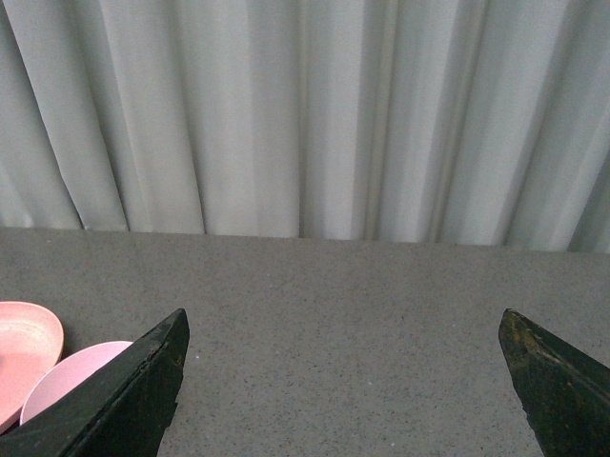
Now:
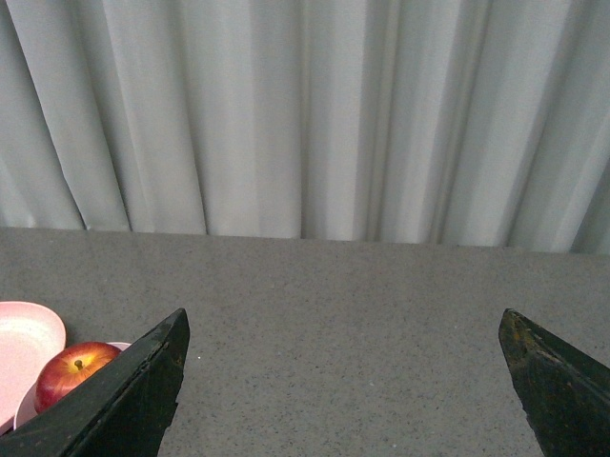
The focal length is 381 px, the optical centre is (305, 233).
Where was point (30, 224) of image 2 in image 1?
[28, 224]
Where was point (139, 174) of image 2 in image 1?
[137, 174]
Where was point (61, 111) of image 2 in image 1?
[58, 111]
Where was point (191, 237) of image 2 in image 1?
[189, 237]
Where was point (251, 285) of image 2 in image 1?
[249, 284]
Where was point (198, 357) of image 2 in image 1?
[196, 357]
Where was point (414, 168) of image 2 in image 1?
[412, 167]
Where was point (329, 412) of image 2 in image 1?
[327, 411]
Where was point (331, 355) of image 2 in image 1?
[329, 354]
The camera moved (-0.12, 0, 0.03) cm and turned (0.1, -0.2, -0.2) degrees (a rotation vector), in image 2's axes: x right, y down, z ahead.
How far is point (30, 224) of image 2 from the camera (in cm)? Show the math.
Same point in image 1: (28, 224)
Lens distortion: small
Without the rotation = (28, 224) rotated by (-0.1, 0.2, 0.2) degrees = (30, 224)
Disparity in x = 30 - 30 = 0 px, too small to triangulate
Depth by eye ~ 70.4 cm
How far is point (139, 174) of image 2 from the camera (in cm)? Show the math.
Same point in image 1: (137, 174)
Lens distortion: small
Without the rotation = (137, 174) rotated by (-0.1, 0.2, 0.2) degrees = (139, 174)
Disparity in x = 139 - 139 = 0 px, too small to triangulate
Depth by eye ~ 62.5 cm
